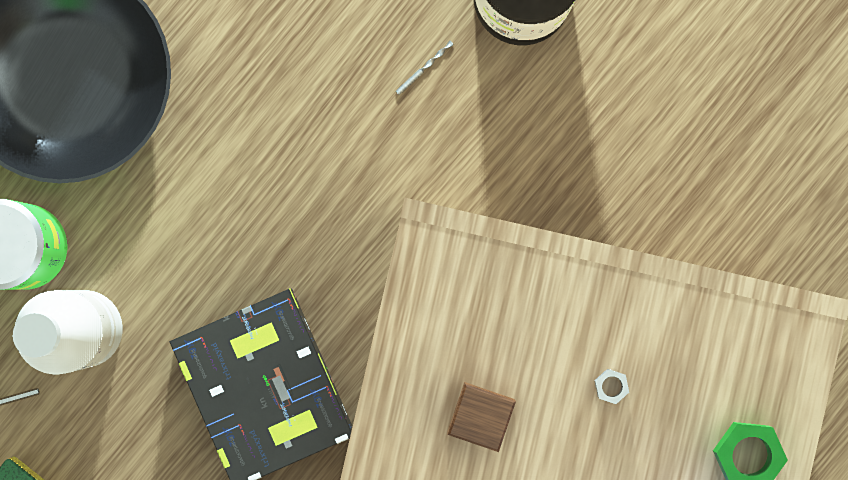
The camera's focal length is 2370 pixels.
Q1. I'd like to know which is nearer the camera: pixel (702,372) or pixel (843,355). Reply in plain English.
A1. Of pixel (702,372) and pixel (843,355), the one in front from the camera's view is pixel (702,372).

Q2. For this image, determine the depth of the box located at (262,387). Reply in plain English.
A2. The box located at (262,387) appears at a camera distance of 5.9 ft.

Q3. Estimate the distance between the camera and the nut located at (741,433). Reply in plain English.
A3. Relative to the camera, the nut located at (741,433) sits at a depth of 4.8 ft.

Q4. Camera distance of pixel (144,70)? Reply in plain English.
A4. Along the camera's viewing axis, pixel (144,70) is 6.0 ft out.

